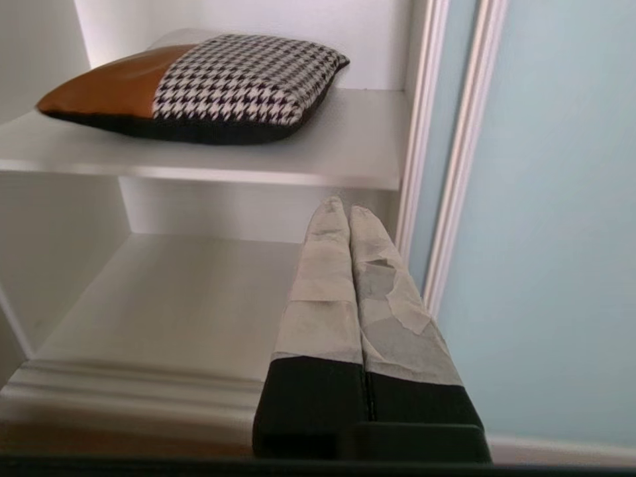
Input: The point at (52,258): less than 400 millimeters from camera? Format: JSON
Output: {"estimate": false}
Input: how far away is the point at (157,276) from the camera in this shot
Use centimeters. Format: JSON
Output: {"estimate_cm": 113.7}
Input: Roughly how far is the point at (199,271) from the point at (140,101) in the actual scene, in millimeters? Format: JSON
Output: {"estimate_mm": 605}
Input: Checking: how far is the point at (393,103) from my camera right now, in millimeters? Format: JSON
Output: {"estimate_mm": 892}
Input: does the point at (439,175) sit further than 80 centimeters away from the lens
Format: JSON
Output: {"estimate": false}
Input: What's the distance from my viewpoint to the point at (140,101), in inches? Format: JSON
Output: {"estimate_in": 24.7}
